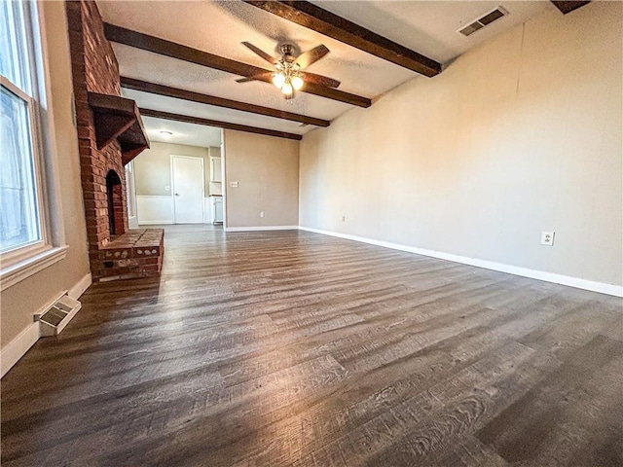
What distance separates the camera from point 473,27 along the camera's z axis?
9.23ft

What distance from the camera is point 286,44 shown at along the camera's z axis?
10.0 ft

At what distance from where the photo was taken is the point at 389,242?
4586mm

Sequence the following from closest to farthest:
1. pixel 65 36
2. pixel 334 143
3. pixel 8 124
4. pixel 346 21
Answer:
1. pixel 8 124
2. pixel 65 36
3. pixel 346 21
4. pixel 334 143

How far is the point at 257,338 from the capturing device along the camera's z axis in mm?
1460

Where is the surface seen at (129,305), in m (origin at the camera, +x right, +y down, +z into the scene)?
(-1.30, 0.51, 1.88)

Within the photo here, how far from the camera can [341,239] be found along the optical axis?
5508 mm

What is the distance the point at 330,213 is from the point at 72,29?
4.95 metres

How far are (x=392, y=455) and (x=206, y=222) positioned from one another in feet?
29.9

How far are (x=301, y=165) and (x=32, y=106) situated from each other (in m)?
6.13

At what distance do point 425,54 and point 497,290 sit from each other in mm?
2967

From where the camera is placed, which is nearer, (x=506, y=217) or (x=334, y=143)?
(x=506, y=217)

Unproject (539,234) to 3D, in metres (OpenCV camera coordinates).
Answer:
(2.36, 0.02, 2.71)

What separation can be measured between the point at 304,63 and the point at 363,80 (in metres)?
1.25

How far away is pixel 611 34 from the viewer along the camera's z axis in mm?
2211

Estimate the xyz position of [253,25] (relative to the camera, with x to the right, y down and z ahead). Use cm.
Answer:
(-62, -221, 279)

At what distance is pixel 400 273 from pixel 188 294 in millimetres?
2096

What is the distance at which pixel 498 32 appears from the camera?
2889 millimetres

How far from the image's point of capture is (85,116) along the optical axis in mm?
2131

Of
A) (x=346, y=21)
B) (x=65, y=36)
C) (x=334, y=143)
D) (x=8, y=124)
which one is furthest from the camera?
(x=334, y=143)

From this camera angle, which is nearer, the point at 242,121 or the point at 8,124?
the point at 8,124

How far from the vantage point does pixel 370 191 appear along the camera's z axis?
4.98 m
